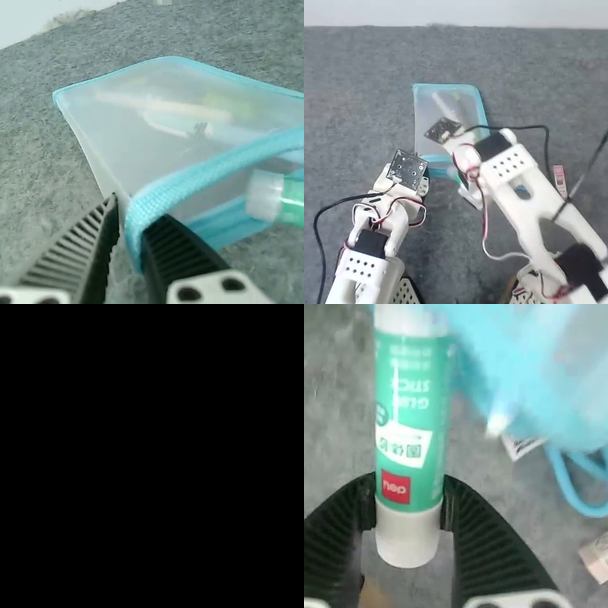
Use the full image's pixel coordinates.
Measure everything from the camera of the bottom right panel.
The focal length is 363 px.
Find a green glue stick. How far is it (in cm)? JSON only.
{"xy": [408, 420], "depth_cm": 10.2}
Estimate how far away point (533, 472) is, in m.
0.196
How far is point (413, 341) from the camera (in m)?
0.092
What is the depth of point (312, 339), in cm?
16.6
